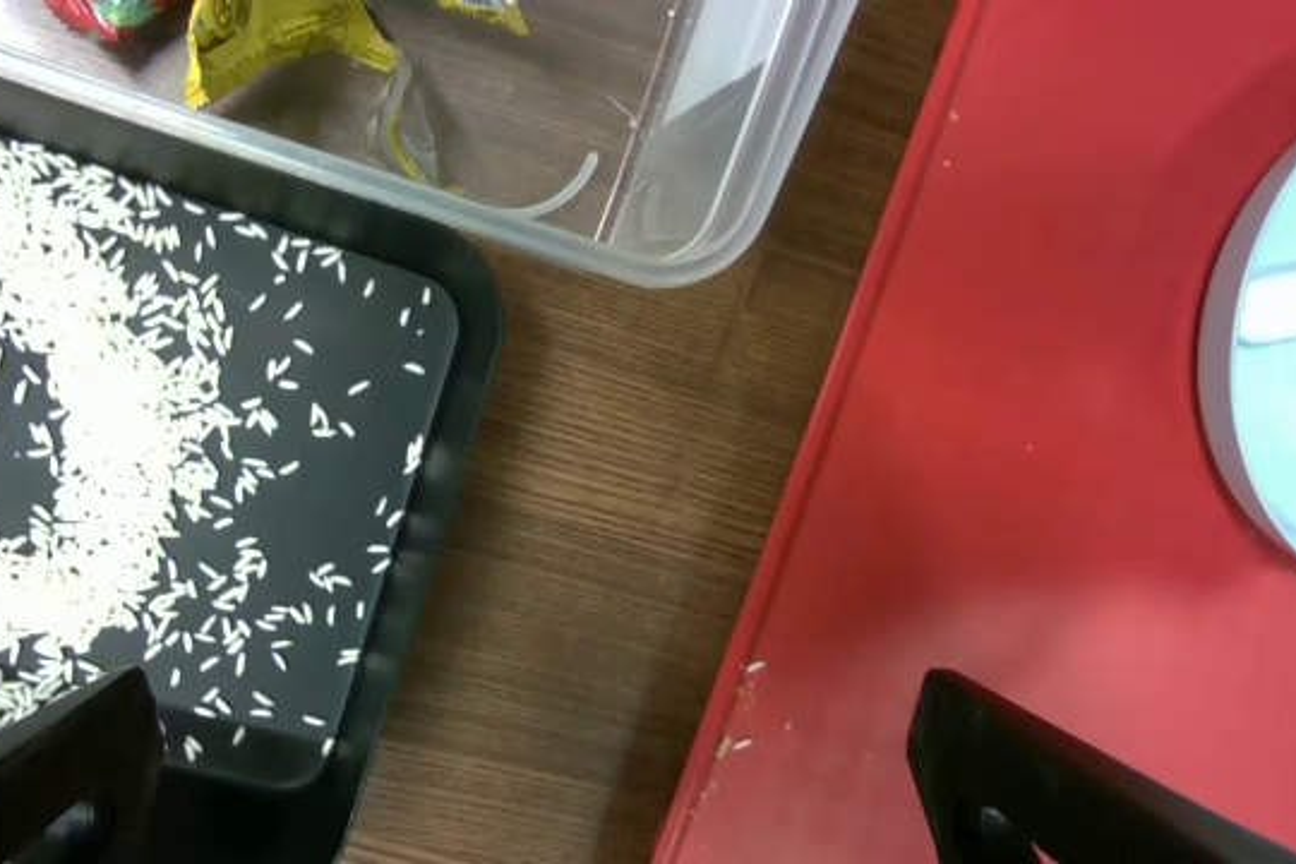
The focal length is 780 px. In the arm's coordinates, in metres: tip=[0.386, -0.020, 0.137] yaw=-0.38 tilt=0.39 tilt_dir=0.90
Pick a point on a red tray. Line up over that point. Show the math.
Red tray: pixel (1016, 543)
Where the gripper would land: (482, 504)
Offset right in the picture ≈ 0.180 m
Offset up in the picture ≈ -0.014 m
Picture right, in the arm's axes = (cos(yaw), sin(yaw)) = (cos(-0.38), sin(-0.38)) = (0.929, -0.371)
Picture up, in the arm's axes = (-sin(yaw), cos(yaw)) = (0.371, 0.929)
Move = offset right × picture right + offset up × picture up = 0.180 × (0.929, -0.371) + (-0.014) × (0.371, 0.929) = (0.162, -0.080) m
Target = tip + move = (0.386, -0.020) + (0.162, -0.080) = (0.548, -0.100) m
Length of the move = √(0.162² + (-0.080)²) = 0.181 m
Lined up to begin with (within 0.02 m)? 0.181 ≥ 0.02, so no
